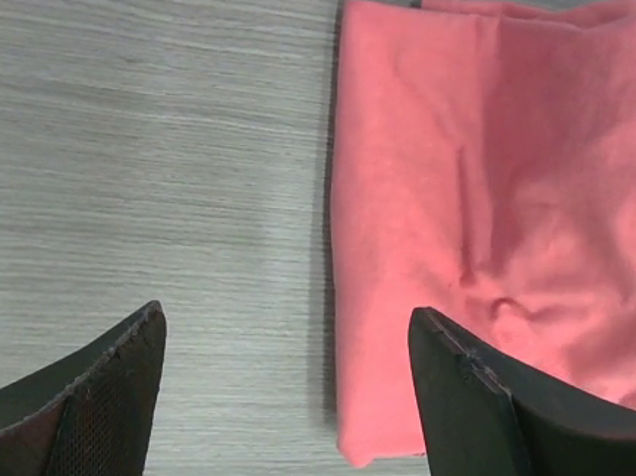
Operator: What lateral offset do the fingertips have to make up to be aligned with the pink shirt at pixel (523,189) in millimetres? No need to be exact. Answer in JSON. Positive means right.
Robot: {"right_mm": 111}
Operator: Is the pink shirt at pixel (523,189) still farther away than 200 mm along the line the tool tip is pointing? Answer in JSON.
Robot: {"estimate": false}
